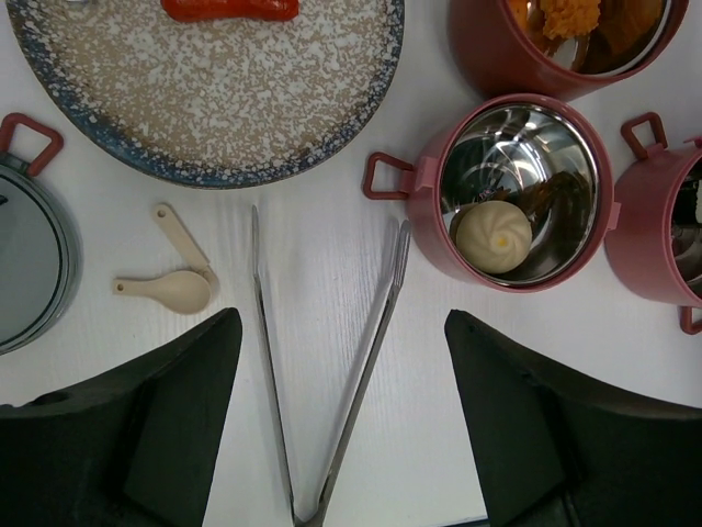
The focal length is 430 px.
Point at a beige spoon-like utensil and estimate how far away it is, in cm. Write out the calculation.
Position in the image: (181, 291)
Edge pixels: (114, 292), (211, 292)
Apparent size = 211 - 114 = 97 px
Actual size: about 7.3 cm
Distance from the camera = focal length * actual size / apparent size = 430 * 7.3 / 97 = 32.4 cm
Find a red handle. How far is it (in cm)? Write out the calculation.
Position in the image: (642, 153)
Edge pixels: (637, 117), (655, 154)
Apparent size = sqrt((655 - 637)^2 + (154 - 117)^2) = 41 px
Actual size: about 3.7 cm
Distance from the camera = focal length * actual size / apparent size = 430 * 3.7 / 41 = 38.8 cm
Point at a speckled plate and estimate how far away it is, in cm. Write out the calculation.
Position in the image: (239, 103)
Edge pixels: (49, 93), (384, 93)
Apparent size = 384 - 49 = 335 px
Actual size: about 23.5 cm
Distance from the camera = focal length * actual size / apparent size = 430 * 23.5 / 335 = 30.2 cm
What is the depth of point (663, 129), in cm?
39.3
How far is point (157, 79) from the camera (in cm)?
31.0
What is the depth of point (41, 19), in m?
0.290
